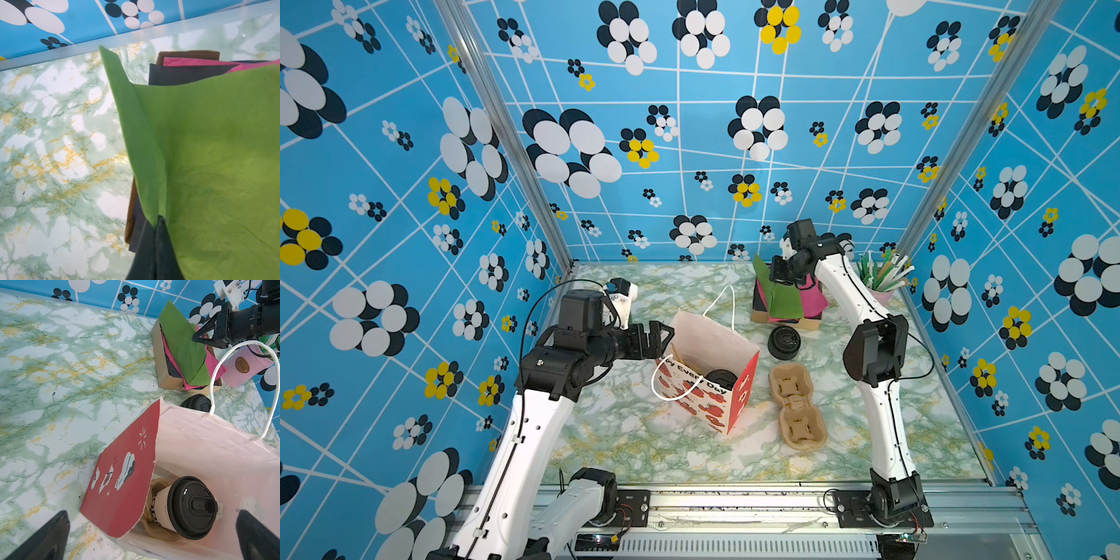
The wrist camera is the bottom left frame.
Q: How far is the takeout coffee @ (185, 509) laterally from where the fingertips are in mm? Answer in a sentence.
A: With respect to the gripper tips, the lateral displacement of the takeout coffee @ (185, 509) is 54 mm to the right.
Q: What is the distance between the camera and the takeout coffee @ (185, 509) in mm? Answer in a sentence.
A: The depth of the takeout coffee @ (185, 509) is 260 mm.
